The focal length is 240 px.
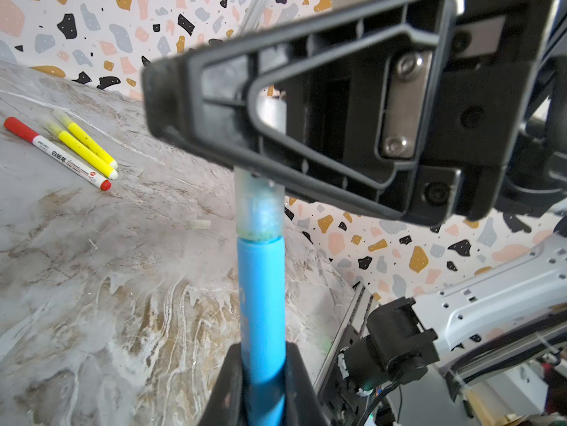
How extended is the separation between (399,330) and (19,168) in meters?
0.53

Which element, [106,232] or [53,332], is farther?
[106,232]

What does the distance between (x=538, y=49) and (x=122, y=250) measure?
14.42 inches

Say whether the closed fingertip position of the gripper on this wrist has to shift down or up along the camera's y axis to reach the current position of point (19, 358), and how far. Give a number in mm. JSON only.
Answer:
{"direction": "down", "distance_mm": 53}

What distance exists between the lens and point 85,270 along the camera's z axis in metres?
0.25

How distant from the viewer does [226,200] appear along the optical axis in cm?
53.9

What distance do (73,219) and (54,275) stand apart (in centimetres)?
7.9

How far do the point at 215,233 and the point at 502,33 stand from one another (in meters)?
0.41

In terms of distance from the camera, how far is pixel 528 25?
7.9 cm

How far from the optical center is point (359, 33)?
6.7 cm

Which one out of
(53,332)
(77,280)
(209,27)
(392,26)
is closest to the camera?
(392,26)

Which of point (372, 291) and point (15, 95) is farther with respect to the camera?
point (372, 291)

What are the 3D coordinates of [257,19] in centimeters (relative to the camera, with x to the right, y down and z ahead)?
(-8.1, -53.2, 72.8)

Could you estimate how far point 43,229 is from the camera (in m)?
0.25

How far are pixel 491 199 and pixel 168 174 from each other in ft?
1.61

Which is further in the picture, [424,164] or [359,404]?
[359,404]

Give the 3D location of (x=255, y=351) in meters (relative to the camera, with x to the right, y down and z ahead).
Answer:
(-0.008, 0.038, 0.068)

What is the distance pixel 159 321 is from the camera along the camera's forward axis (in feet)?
0.86

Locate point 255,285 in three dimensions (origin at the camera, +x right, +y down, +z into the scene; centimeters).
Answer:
(-0.8, 1.9, 6.7)

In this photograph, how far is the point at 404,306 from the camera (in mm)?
351

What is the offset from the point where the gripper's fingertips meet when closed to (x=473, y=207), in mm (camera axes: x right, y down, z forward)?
(76, -57, 1)

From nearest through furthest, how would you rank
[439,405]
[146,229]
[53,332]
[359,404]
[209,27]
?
[53,332], [146,229], [359,404], [439,405], [209,27]

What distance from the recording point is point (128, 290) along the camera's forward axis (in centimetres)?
26.4

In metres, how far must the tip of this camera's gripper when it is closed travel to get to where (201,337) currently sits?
0.23

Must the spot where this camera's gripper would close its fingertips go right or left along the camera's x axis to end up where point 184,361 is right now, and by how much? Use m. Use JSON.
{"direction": "left", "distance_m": 0.102}

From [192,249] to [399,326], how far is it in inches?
12.64

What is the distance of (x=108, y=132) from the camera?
17.35 inches
